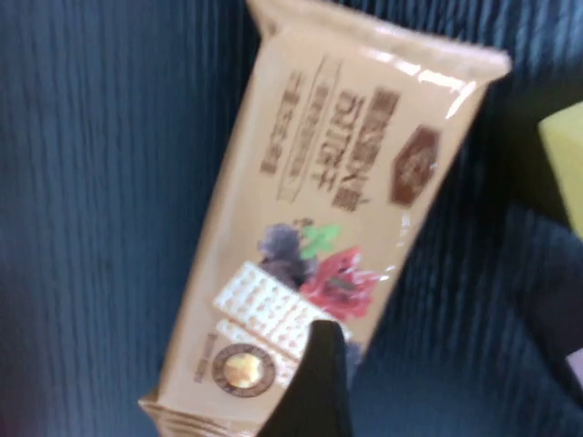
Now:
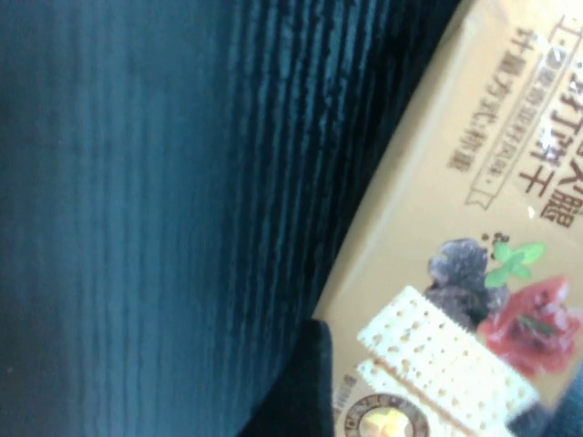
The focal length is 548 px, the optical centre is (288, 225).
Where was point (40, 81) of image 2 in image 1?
out of view
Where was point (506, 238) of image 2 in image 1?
[311, 222]
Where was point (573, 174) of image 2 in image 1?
[349, 174]
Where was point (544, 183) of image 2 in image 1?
[330, 181]
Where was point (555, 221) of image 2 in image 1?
[343, 208]
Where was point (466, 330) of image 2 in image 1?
[292, 290]
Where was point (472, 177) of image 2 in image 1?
[278, 179]
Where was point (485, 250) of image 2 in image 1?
[297, 232]
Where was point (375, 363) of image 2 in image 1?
[230, 321]
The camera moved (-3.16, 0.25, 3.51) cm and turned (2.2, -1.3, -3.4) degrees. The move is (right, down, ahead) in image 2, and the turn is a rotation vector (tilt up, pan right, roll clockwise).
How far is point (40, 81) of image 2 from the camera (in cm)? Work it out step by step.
Match in image 1: out of view, so can't triangulate
Estimated depth: about 12.0 cm
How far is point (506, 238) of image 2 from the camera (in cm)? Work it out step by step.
Match in image 1: (311, 222)
Lens distortion: small
Corrected for the turn = (311, 222) rotated by (-2.2, 1.3, 3.4) degrees = (323, 245)
Disparity in x = 323 - 506 = -183 px
Pixels from centre = 323 - 288 = 35 px
Depth = (focal length * move right - pixels from centre * move ahead) / disparity = (548 * (-3.16) - 35 * 3.51) / (-183) = (-1731.68 - 122.85) / (-183) = -1854.53 / (-183) = 10.1 cm
